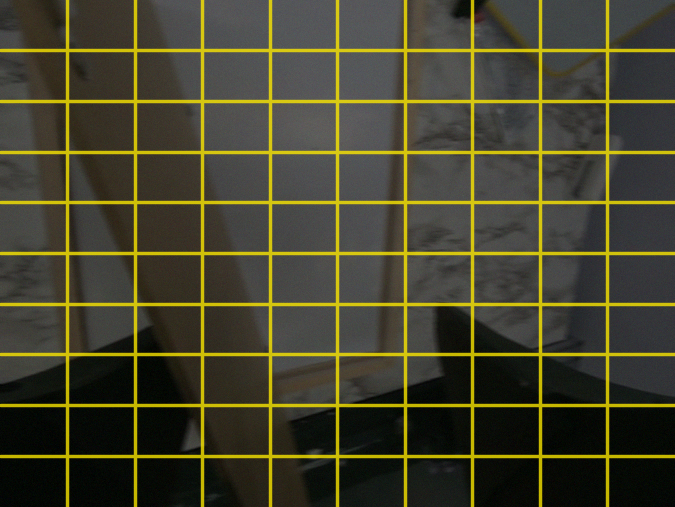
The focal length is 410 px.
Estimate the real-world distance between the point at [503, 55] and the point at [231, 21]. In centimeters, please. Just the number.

32.8

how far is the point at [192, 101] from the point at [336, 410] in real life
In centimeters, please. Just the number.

37.5

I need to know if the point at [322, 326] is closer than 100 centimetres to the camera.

yes

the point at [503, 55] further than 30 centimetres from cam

yes

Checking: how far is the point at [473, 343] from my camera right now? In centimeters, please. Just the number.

10.5

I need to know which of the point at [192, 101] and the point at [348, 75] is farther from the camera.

point at [348, 75]

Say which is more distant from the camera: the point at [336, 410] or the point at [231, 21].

point at [336, 410]

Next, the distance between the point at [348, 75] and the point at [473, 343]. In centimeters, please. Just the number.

36.2

